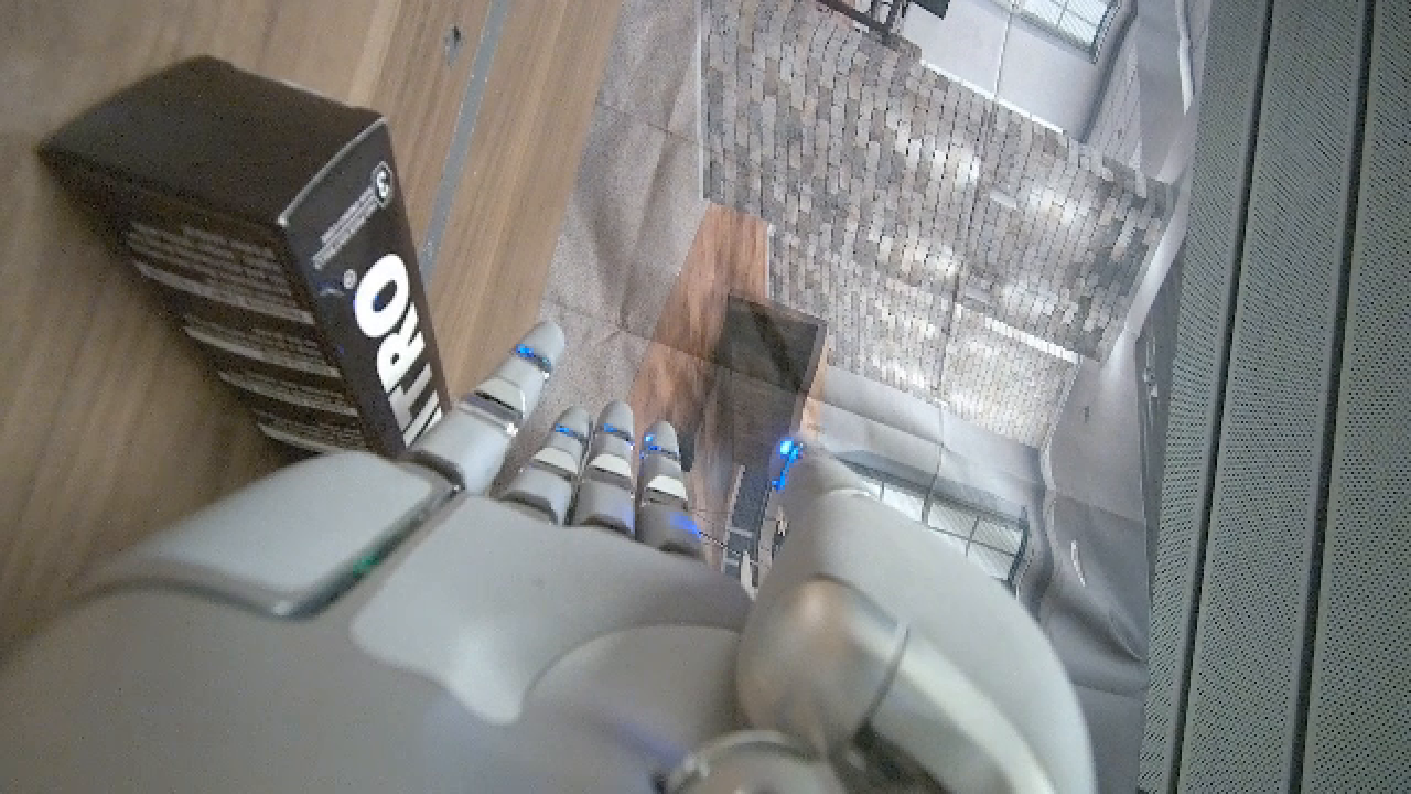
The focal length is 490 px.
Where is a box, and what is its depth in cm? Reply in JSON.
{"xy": [252, 243], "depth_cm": 9.7}
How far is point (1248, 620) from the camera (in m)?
1.062
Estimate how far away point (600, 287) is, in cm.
53.9
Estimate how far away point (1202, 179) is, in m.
1.380
